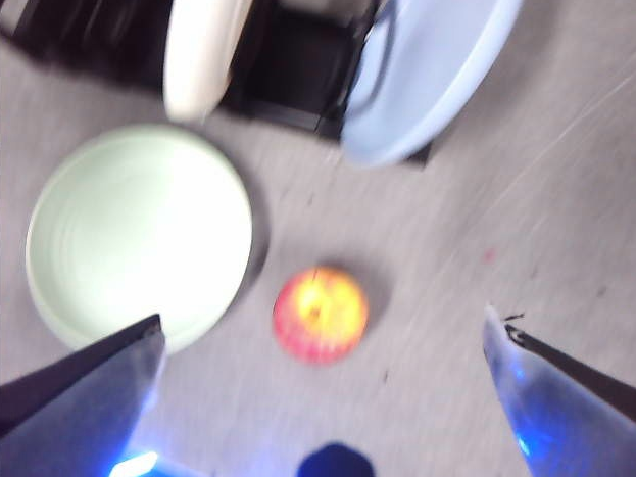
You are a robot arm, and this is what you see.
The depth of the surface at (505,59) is 40.5cm.
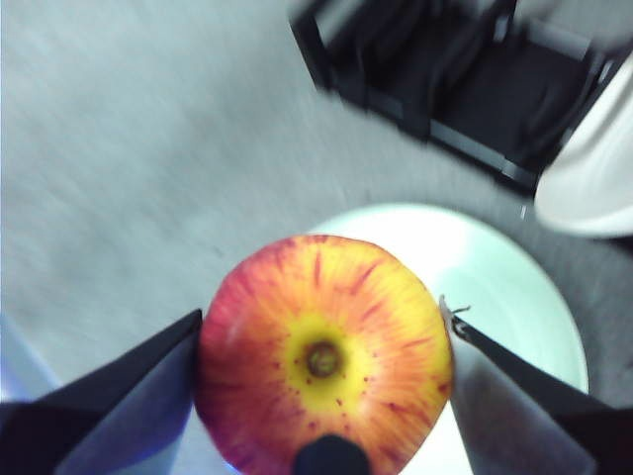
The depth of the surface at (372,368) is 10.5cm.
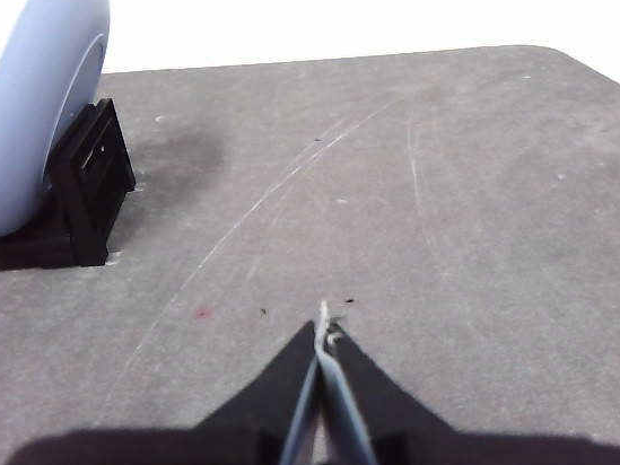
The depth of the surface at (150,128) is 55.3cm.
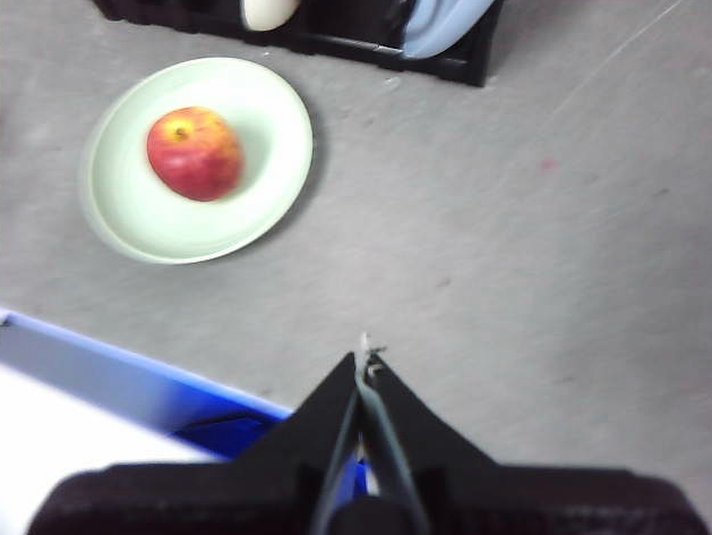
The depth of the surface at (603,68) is 44.7cm.
